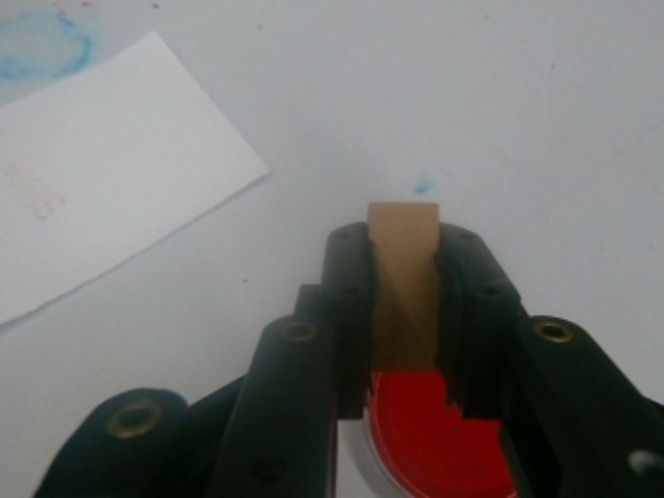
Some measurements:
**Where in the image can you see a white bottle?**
I can't find the white bottle in this picture.

**Check whether the camera can see a small tan wooden block. (Y/N)**
Y

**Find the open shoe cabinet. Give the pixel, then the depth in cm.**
I can't tell, because I don't see any open shoe cabinet.

